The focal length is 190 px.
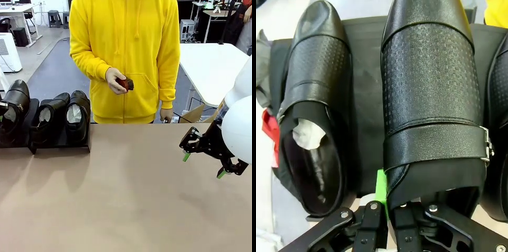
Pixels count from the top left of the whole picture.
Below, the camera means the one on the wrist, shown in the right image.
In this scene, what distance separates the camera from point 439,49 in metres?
0.120

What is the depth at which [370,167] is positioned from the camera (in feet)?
0.830

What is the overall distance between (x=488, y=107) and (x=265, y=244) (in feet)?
5.834

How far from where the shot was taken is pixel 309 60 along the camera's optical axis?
0.612ft

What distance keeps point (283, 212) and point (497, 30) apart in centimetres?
161.9

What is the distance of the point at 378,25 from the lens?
23.5 centimetres

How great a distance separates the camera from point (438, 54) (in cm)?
11.9

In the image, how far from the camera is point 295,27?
153.7cm

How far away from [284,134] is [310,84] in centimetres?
5.5

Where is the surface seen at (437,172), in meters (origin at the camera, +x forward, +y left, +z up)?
(0.098, -0.030, -0.025)

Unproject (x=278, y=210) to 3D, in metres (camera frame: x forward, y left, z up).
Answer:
(1.263, 0.829, -0.667)

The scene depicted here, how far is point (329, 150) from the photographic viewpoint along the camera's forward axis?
8.24 inches

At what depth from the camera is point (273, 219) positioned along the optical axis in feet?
4.128

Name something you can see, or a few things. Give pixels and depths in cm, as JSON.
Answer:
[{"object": "dark stand", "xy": [365, 105], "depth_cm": 24.8}]

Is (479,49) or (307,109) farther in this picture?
(479,49)

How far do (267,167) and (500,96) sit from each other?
1611mm

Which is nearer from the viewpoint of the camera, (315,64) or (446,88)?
(446,88)
